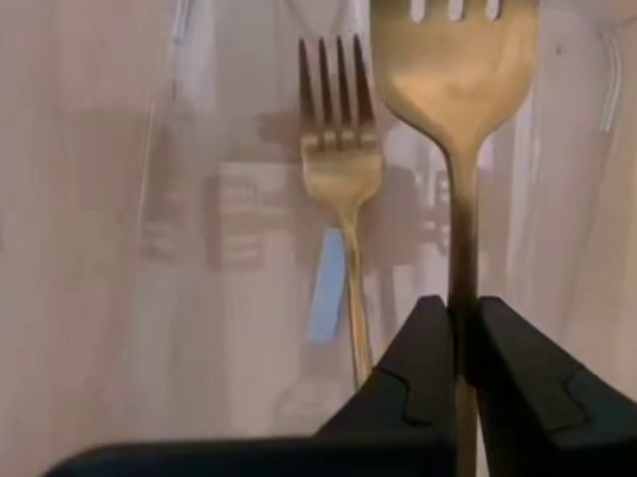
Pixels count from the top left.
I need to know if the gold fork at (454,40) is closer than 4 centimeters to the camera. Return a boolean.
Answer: false
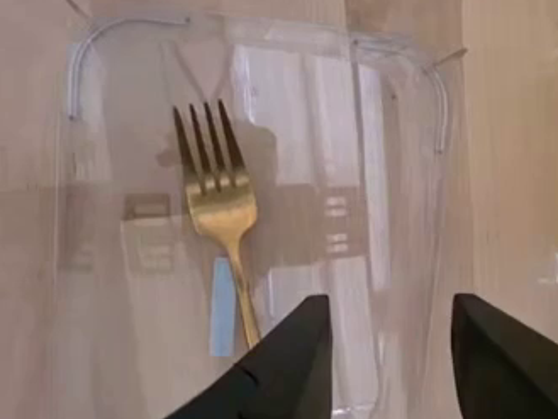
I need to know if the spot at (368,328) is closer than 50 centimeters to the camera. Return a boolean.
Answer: true
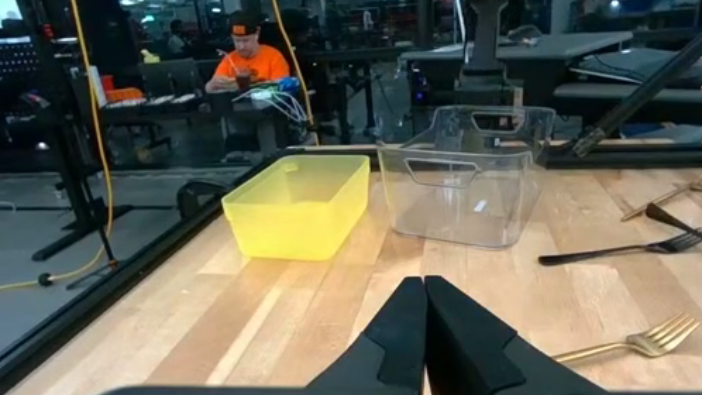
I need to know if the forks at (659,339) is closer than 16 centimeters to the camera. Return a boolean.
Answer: false
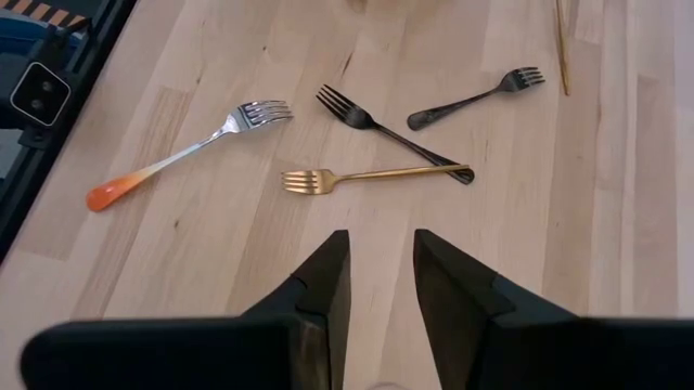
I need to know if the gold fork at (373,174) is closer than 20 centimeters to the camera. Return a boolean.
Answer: false
